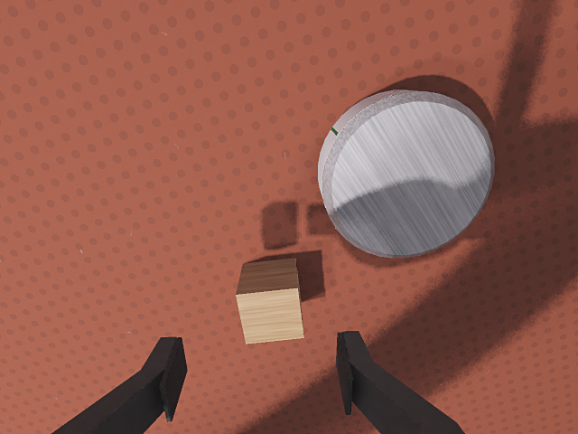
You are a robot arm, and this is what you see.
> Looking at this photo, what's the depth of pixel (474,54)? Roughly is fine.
Roughly 18 centimeters from the viewpoint.
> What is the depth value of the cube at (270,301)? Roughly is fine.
Roughly 19 centimeters.
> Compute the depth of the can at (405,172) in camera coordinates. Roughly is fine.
Estimated at 17 centimeters.
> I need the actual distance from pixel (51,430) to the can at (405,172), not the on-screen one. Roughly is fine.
It's about 33 centimeters.
